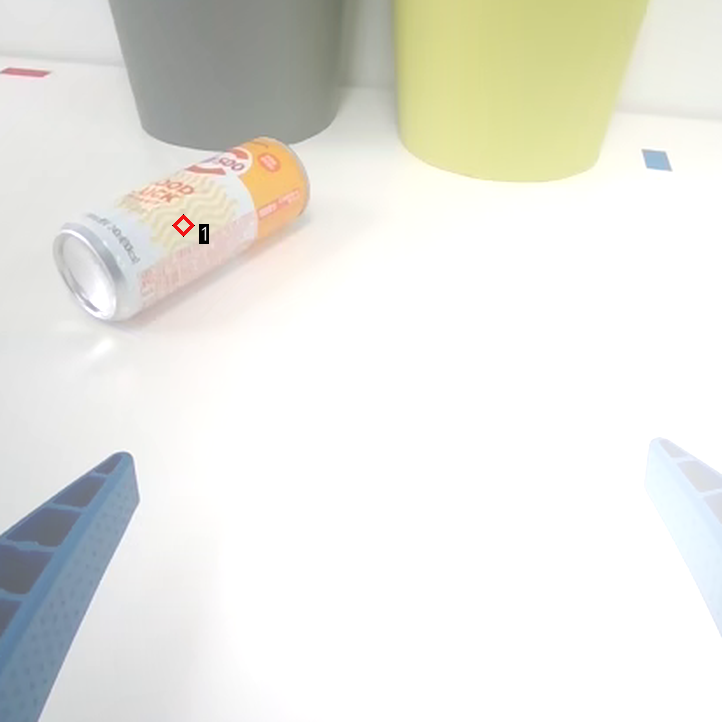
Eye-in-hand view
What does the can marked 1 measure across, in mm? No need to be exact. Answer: Edge to edge, the can marked 1 spans 52 millimetres.
